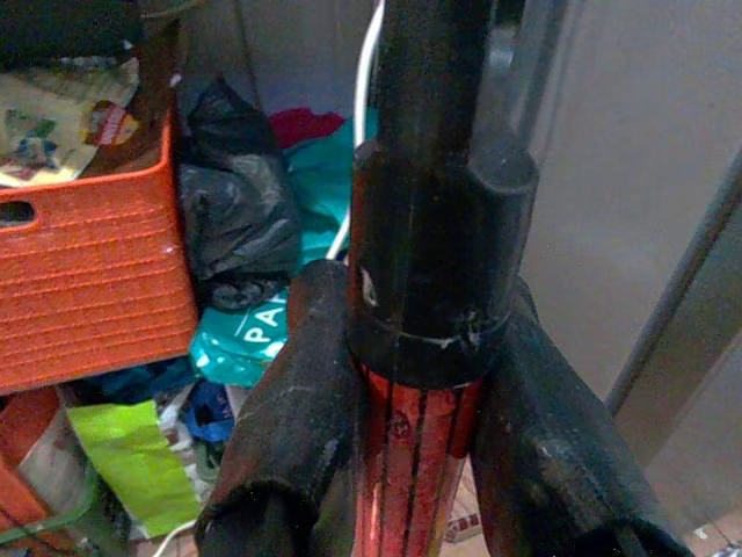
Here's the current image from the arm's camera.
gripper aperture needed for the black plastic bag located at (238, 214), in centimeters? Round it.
approximately 10 centimeters
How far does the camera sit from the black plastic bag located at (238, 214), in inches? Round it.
approximately 17 inches
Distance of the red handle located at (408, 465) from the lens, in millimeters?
approximately 77 millimeters
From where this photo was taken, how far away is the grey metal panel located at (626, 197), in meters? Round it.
approximately 0.39 meters
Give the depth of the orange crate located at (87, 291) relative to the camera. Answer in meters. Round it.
approximately 0.39 meters
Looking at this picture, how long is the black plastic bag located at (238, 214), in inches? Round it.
approximately 9 inches
